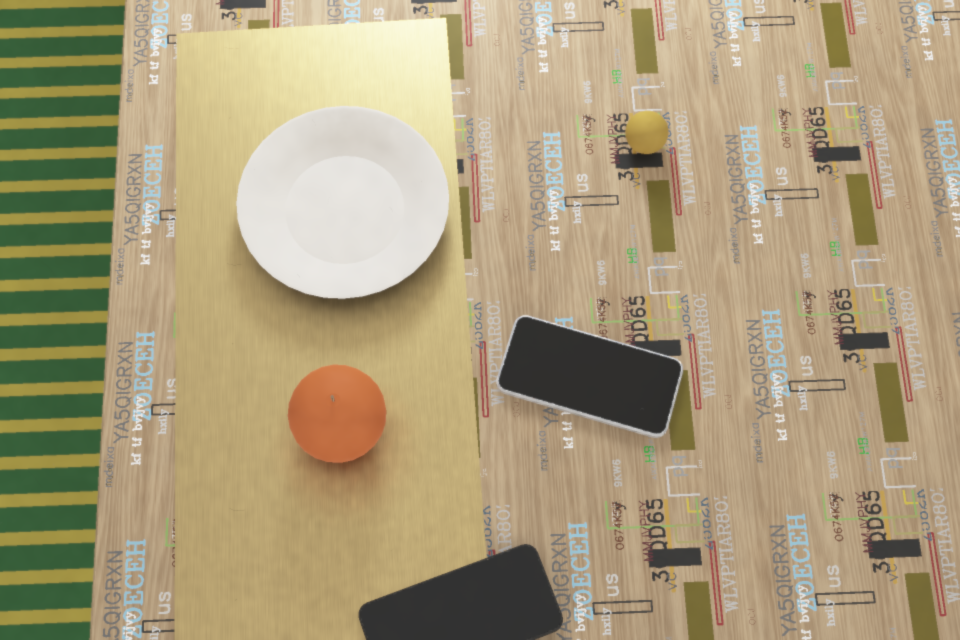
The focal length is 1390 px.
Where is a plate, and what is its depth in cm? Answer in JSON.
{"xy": [342, 202], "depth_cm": 126.9}
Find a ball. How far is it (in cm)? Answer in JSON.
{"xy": [646, 132], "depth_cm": 126.1}
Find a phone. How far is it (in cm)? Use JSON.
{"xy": [471, 603], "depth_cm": 113.9}
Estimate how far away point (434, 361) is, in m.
1.220
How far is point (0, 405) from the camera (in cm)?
208.8
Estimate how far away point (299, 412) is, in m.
1.134
